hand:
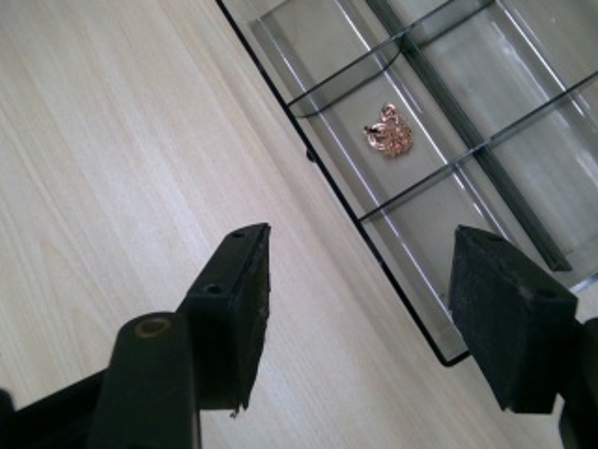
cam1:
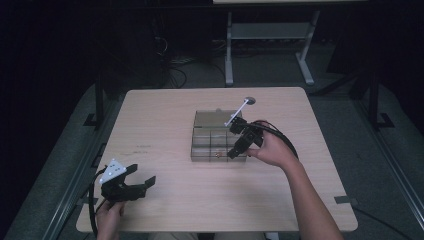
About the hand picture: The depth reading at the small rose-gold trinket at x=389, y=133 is 19 cm.
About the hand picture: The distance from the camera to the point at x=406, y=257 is 19 cm.
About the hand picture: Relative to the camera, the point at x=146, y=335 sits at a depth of 7 cm.
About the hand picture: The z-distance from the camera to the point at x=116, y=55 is 23 cm.
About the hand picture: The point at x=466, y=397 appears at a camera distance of 18 cm.
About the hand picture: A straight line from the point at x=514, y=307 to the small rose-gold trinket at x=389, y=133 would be 13 cm long.
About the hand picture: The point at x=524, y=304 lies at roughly 7 cm from the camera.
